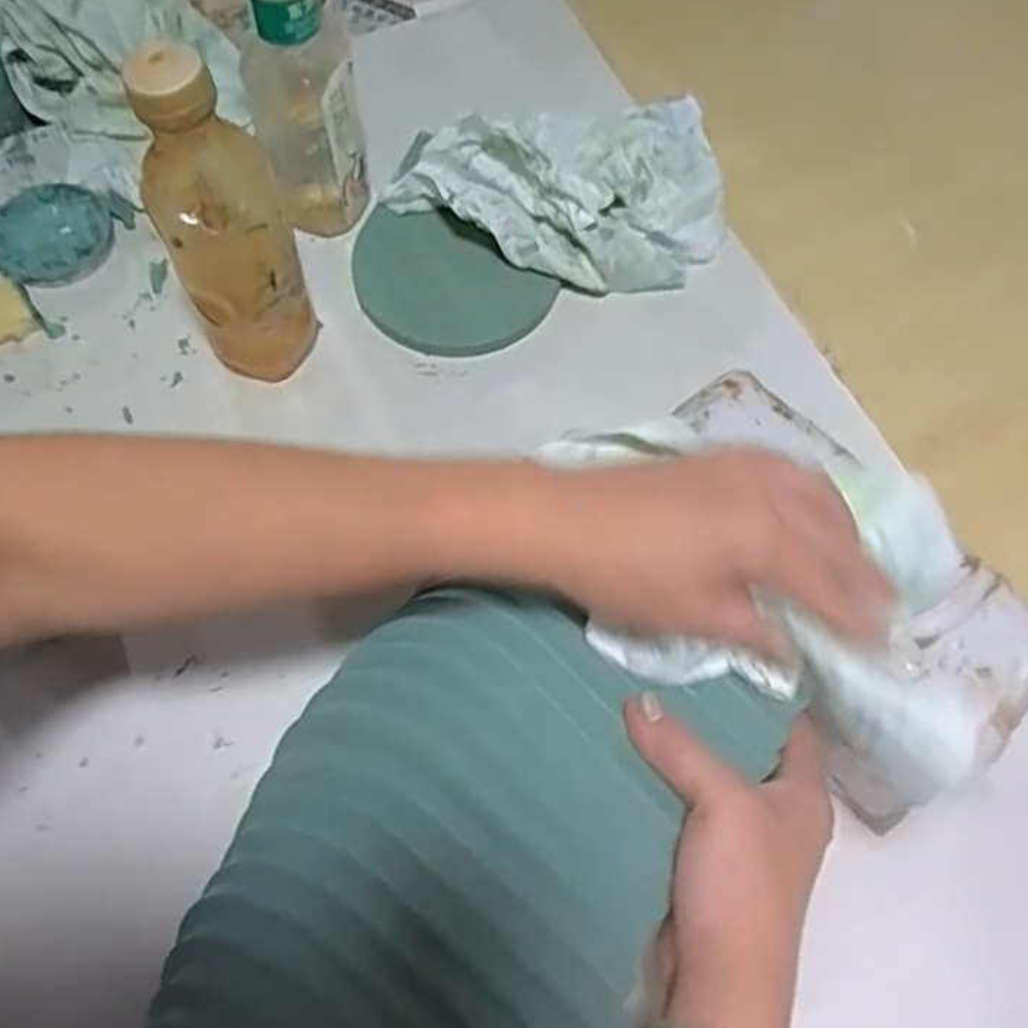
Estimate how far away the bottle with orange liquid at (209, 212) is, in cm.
48.8
